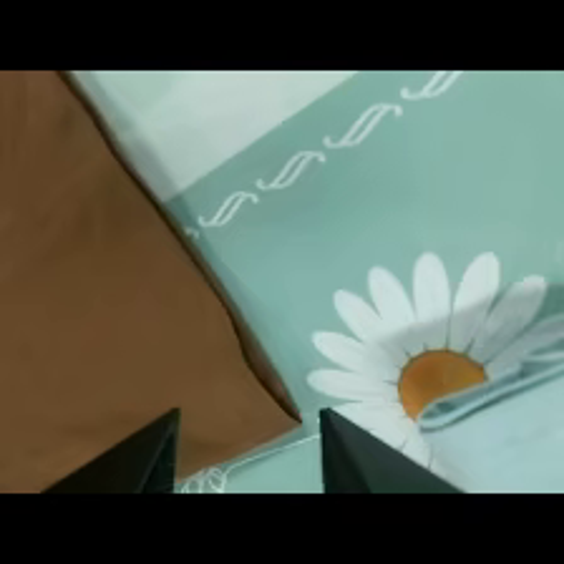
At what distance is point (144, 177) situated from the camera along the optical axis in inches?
11.17

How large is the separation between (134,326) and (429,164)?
0.164 meters

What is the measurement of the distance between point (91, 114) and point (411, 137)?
15.4 cm

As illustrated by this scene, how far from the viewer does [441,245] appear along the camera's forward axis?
234 millimetres

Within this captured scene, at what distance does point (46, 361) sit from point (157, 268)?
9.7cm

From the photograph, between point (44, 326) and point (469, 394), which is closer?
point (469, 394)

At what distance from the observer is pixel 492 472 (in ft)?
0.677

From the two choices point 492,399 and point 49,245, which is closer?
point 492,399

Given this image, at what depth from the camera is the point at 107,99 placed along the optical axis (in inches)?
11.00

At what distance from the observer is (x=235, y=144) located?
259 millimetres

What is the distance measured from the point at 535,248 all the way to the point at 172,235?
0.520ft

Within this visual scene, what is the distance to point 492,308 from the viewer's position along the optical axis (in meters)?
0.232

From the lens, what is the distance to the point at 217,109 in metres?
0.257

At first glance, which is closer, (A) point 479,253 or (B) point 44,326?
(A) point 479,253

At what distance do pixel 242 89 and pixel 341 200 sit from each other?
0.064 meters

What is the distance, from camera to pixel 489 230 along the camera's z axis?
22.5cm

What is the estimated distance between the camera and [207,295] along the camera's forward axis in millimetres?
282

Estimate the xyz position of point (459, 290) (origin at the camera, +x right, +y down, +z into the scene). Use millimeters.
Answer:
(88, -9, 236)

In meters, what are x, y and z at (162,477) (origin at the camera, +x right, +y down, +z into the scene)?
(-0.024, 0.048, 0.168)

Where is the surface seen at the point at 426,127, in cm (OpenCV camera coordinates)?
(7.1, -7.2, 22.5)

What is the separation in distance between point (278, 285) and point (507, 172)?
106 mm
